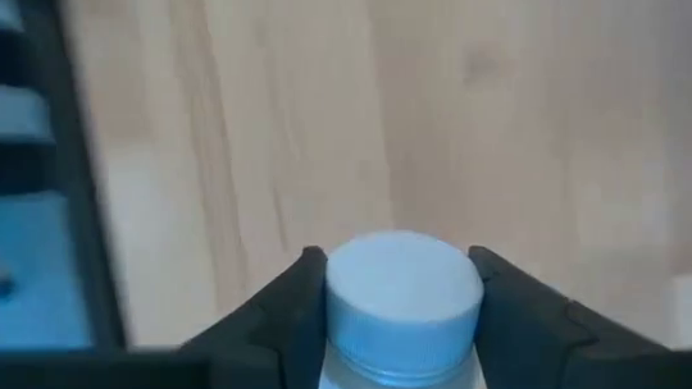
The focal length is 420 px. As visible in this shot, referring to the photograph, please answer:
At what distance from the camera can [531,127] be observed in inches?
8.00

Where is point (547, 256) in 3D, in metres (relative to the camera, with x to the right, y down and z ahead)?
(0.101, 0.031, 0.206)

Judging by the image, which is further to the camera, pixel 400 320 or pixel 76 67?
pixel 76 67

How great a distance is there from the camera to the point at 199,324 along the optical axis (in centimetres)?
24.7

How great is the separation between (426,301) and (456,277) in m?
0.011

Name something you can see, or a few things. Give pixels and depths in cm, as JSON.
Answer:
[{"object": "white-capped bottle", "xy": [403, 289], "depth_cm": 8.3}, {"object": "white cap", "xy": [331, 294], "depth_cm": 8.4}]

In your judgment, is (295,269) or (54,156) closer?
(295,269)

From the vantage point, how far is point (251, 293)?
0.239m

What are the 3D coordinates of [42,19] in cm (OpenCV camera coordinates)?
(-17.8, -10.3, 24.9)

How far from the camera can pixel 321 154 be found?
0.734ft

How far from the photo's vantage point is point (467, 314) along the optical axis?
80mm

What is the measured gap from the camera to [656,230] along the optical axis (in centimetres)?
19.6

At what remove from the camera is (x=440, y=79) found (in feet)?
0.687

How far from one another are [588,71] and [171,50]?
21.7 cm

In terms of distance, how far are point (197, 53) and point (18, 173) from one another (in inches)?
5.59

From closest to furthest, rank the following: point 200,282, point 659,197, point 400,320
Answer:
1. point 400,320
2. point 659,197
3. point 200,282

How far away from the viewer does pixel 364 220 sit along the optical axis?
0.728 feet

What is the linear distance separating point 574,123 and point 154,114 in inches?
8.79
